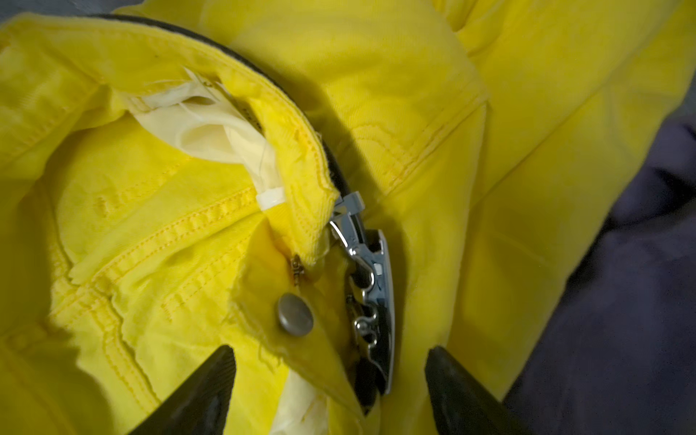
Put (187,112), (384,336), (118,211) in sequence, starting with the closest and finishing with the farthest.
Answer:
1. (384,336)
2. (187,112)
3. (118,211)

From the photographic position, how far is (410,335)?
0.11 m

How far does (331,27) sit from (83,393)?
22.4cm

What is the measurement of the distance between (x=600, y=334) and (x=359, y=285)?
129mm

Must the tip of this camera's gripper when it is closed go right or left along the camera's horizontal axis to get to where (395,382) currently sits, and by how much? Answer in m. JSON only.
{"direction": "right", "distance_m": 0.026}

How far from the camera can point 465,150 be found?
0.11 meters

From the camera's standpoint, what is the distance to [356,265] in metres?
0.10

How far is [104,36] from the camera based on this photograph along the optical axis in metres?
0.10

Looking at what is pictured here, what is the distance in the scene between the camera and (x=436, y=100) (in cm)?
11.3

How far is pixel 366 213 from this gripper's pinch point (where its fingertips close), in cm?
5.7

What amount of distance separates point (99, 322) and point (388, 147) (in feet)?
0.60

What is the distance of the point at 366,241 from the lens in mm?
100

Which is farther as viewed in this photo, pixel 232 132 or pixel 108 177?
pixel 108 177

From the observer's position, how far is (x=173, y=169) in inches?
5.89

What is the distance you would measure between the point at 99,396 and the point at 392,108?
0.21 m

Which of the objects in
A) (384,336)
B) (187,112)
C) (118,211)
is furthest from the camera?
(118,211)

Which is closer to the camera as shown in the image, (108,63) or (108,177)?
(108,63)

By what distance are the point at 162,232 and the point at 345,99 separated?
0.12m

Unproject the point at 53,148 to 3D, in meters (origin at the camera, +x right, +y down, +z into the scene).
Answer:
(-0.152, -0.035, 0.131)

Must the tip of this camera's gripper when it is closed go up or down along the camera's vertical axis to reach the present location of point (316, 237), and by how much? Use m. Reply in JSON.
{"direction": "up", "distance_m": 0.043}

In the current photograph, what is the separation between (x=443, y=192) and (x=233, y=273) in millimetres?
120

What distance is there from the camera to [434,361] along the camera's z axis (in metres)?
0.09

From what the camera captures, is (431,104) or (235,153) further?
(235,153)

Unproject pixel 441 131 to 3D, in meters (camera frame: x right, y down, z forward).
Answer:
(0.049, -0.037, 0.112)

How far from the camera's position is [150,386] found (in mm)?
136

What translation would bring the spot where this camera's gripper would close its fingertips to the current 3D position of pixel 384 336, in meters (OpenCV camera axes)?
(0.020, -0.005, 0.006)

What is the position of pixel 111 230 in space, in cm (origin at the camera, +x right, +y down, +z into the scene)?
(-13.0, 0.7, 14.2)
